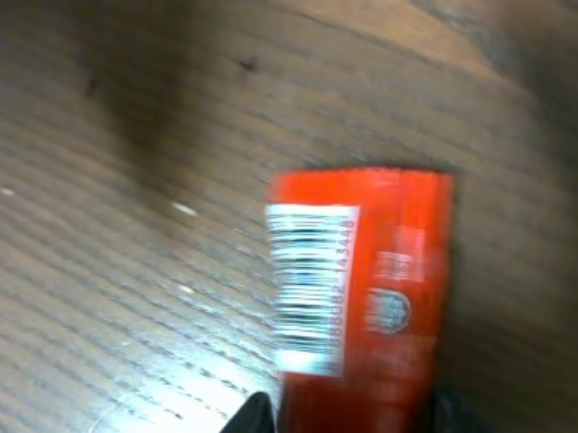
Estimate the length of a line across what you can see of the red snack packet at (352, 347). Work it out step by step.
Real span ~ 3.0 cm
Endpoints: (276, 347), (433, 347)
Span in pixels = 433 - 276 = 157 px
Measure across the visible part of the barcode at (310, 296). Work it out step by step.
Real span ~ 3.2 cm
Endpoints: (308, 372), (313, 205)
Span in pixels = sqrt((313 - 308)**2 + (372 - 205)**2) = 167 px
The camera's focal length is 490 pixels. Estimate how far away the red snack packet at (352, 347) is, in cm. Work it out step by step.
Distance from the camera = focal length * real span / span in pixels = 490 * 3.0 / 157 = 9.4 cm
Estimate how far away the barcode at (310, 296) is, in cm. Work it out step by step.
Distance from the camera = focal length * real span / span in pixels = 490 * 3.2 / 167 = 9.4 cm
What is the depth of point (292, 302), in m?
0.095
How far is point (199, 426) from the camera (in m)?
0.105
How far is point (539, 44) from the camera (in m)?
0.105
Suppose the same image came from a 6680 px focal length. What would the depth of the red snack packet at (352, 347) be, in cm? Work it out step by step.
Distance from the camera = focal length * real span / span in pixels = 6680 * 3.0 / 157 = 127.6 cm
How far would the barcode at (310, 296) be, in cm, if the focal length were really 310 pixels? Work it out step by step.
Distance from the camera = focal length * real span / span in pixels = 310 * 3.2 / 167 = 5.9 cm
